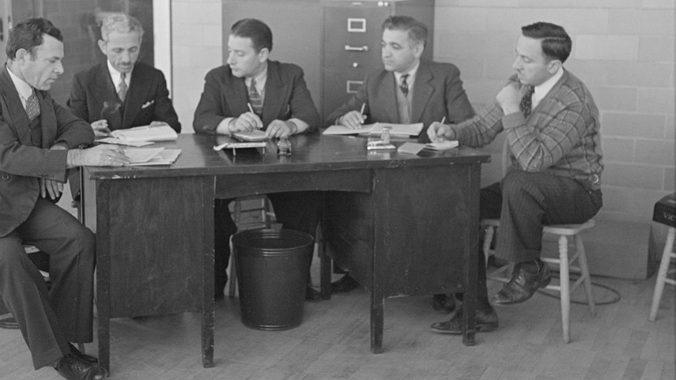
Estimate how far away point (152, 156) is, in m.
3.822
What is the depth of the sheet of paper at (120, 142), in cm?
419.9
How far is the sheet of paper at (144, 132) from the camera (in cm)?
433.6
